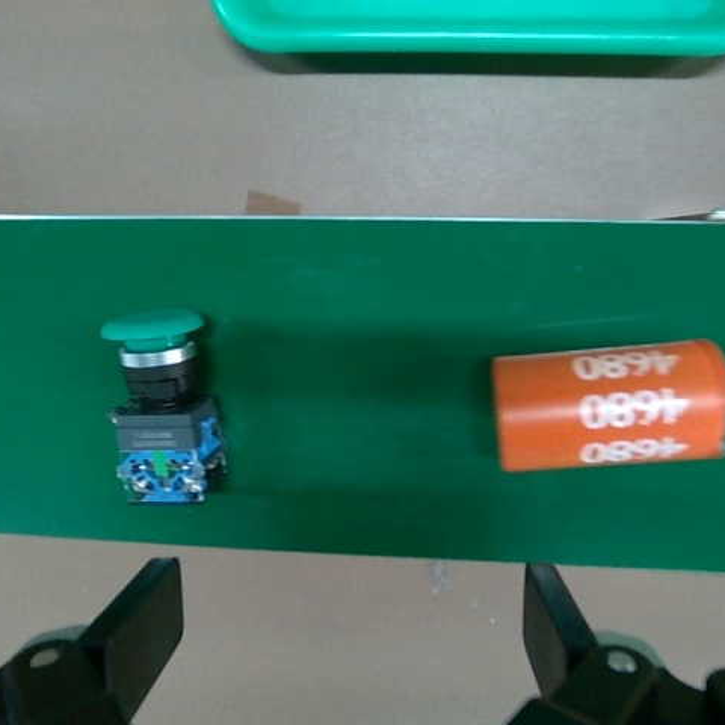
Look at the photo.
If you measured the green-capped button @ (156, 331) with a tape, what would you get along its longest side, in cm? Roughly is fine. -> 4cm
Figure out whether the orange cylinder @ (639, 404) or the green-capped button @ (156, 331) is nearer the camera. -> the orange cylinder
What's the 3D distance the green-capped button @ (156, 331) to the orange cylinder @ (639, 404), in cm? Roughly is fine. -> 19cm
